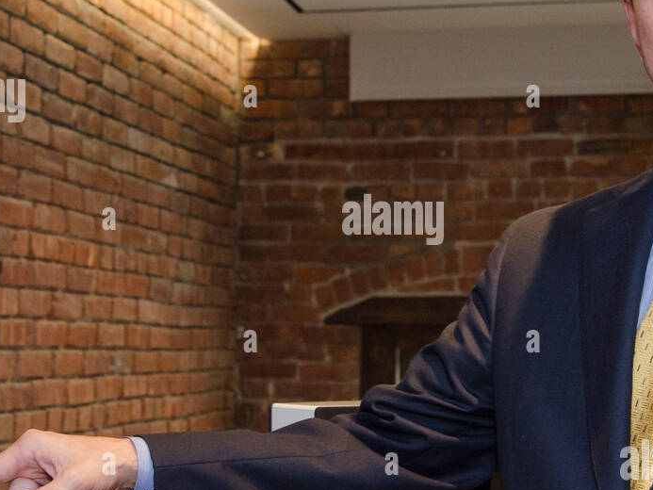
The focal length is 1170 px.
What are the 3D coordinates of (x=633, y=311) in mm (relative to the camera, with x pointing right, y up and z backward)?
(335, -72, -1260)

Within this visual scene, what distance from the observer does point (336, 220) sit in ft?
17.9

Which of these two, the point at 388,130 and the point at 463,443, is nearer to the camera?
the point at 463,443

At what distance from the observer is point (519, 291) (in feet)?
4.51

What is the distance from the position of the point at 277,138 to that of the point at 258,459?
435cm

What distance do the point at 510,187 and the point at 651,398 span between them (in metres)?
4.10

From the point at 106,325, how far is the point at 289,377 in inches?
54.2

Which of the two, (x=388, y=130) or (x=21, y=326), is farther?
(x=388, y=130)

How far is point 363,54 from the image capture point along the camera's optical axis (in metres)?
5.33

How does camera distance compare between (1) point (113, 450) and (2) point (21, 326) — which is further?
(2) point (21, 326)

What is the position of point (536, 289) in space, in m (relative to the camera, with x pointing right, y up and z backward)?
(0.25, -0.05, -1.36)

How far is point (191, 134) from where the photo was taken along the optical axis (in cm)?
508

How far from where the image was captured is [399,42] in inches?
208

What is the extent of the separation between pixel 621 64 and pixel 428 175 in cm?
99

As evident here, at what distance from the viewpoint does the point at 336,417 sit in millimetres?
1403

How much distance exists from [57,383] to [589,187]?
2534 millimetres

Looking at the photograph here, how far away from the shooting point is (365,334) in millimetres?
5379

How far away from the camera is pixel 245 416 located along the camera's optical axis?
17.9 ft

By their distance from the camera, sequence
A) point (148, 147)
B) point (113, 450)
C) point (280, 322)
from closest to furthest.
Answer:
point (113, 450)
point (148, 147)
point (280, 322)

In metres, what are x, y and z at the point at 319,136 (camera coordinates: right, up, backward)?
(-0.03, 0.51, -5.47)

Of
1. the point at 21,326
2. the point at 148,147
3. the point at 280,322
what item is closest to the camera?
the point at 21,326

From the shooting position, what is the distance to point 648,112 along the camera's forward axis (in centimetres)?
518

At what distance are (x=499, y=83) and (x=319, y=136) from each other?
0.87 metres
